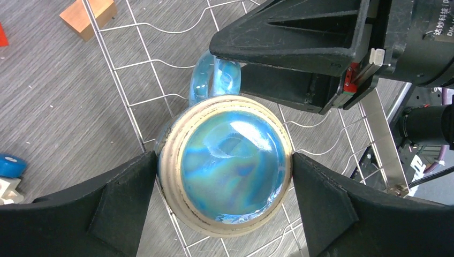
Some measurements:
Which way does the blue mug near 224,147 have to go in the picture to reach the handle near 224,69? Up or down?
Up
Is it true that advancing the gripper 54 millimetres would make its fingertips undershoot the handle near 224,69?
No
